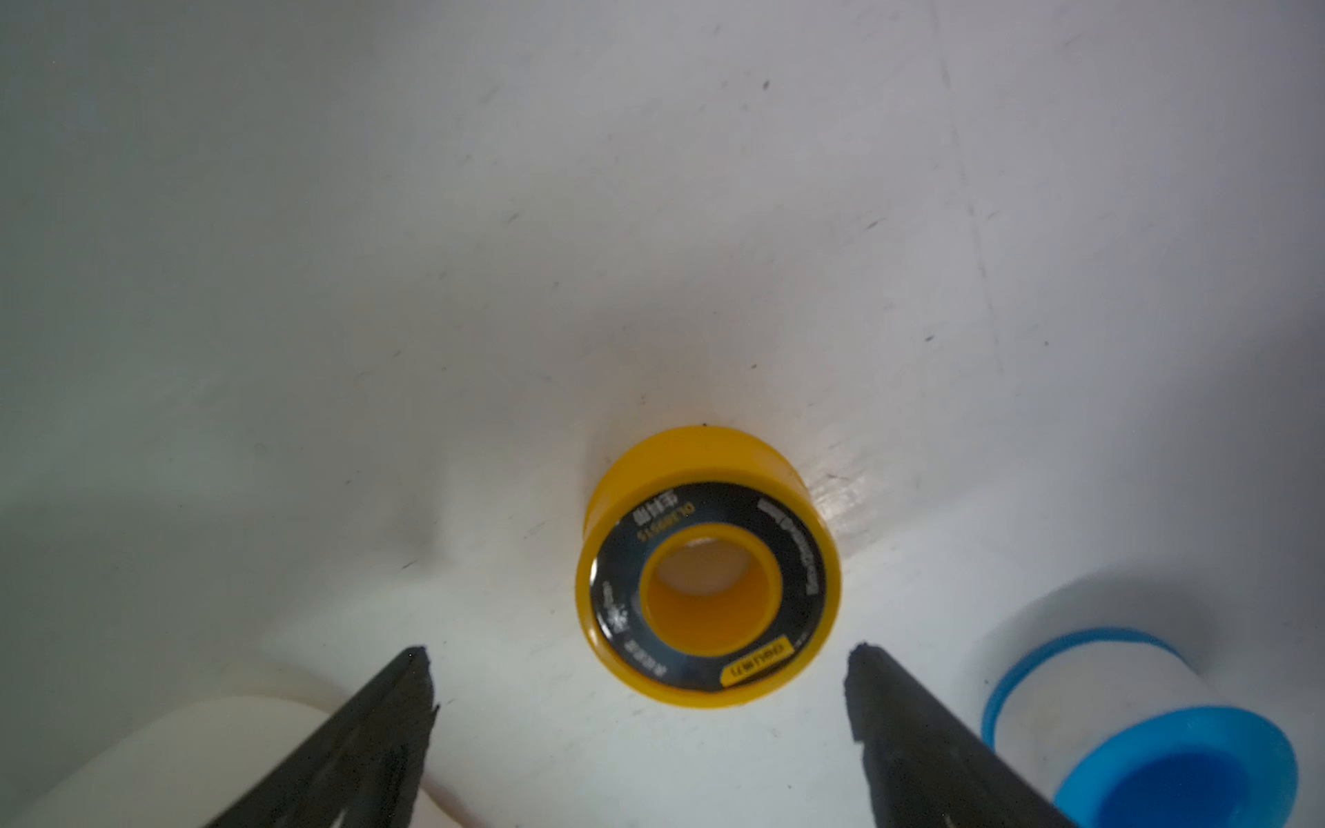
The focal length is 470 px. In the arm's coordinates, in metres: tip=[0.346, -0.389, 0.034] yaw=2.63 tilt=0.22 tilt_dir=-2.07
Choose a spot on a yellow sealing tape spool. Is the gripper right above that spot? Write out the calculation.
Yellow sealing tape spool: at (711, 570)
Spot straight below the gripper: (656, 650)
Gap right in the picture ≈ 0.013 m
Gap up in the picture ≈ 0.012 m
Picture right, in the arm's axes = (cos(yaw), sin(yaw)) = (cos(2.63), sin(2.63)) = (-0.872, 0.490)
Picture up, in the arm's axes = (-sin(yaw), cos(yaw)) = (-0.490, -0.872)
Move = gap right × picture right + gap up × picture up = 0.013 × (-0.872, 0.490) + 0.012 × (-0.490, -0.872) = (-0.017, -0.004) m
Goal = tip + move = (0.346, -0.389) + (-0.017, -0.004) = (0.329, -0.393) m
Length of the move = √((-0.017)² + (-0.004)²) = 0.017 m
Lined up (within 0.02 m)? 0.017 < 0.02, so yes
